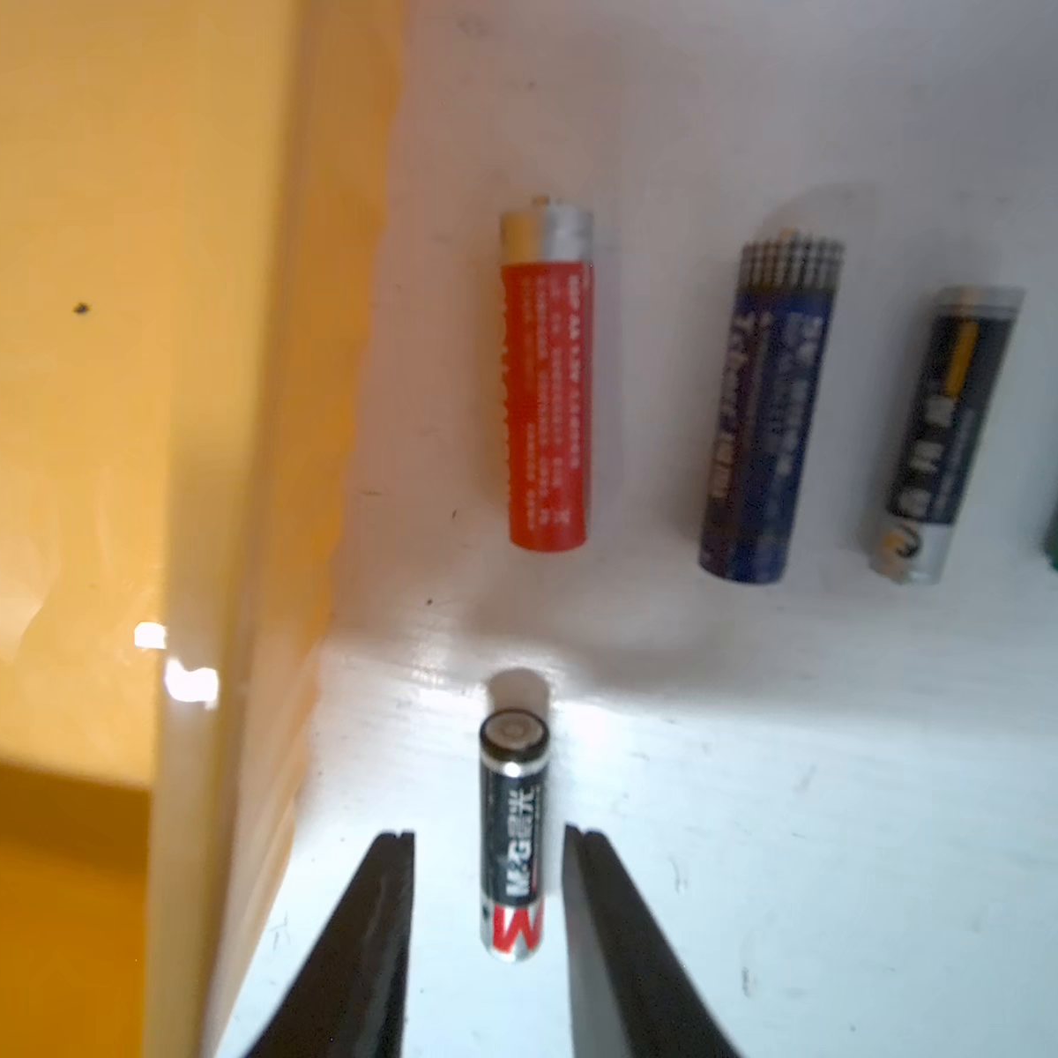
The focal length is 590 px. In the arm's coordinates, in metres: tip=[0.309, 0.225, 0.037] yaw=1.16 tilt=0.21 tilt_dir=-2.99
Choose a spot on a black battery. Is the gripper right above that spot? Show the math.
Black battery: pixel (512, 843)
Spot straight below the gripper: (490, 800)
Gap right in the picture ≈ 0.005 m
Gap up in the picture ≈ -0.009 m
Picture right, in the arm's axes = (cos(yaw), sin(yaw)) = (cos(1.16), sin(1.16)) = (0.399, 0.917)
Picture up, in the arm's axes = (-sin(yaw), cos(yaw)) = (-0.917, 0.399)
Move = gap right × picture right + gap up × picture up = 0.005 × (0.399, 0.917) + (-0.009) × (-0.917, 0.399) = (0.010, 0.001) m
Goal = tip + move = (0.309, 0.225) + (0.010, 0.001) = (0.319, 0.226) m
Distance to move = √(0.010² + 0.001²) = 0.010 m
Lined up (within 0.02 m)? 0.010 < 0.02, so yes
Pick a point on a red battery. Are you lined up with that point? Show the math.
Red battery: pixel (545, 404)
Spot straight below the gripper: (490, 800)
Gap right in the picture ≈ 0.008 m
Gap up in the picture ≈ 0.068 m
Picture right, in the arm's axes = (cos(yaw), sin(yaw)) = (cos(1.16), sin(1.16)) = (0.399, 0.917)
Picture up, in the arm's axes = (-sin(yaw), cos(yaw)) = (-0.917, 0.399)
Move = gap right × picture right + gap up × picture up = 0.008 × (0.399, 0.917) + 0.068 × (-0.917, 0.399) = (-0.059, 0.034) m
Goal = tip + move = (0.309, 0.225) + (-0.059, 0.034) = (0.250, 0.259) m
Distance to move = √((-0.059)² + 0.034²) = 0.068 m
Lined up (within 0.02 m)? 0.068 ≥ 0.02, so no
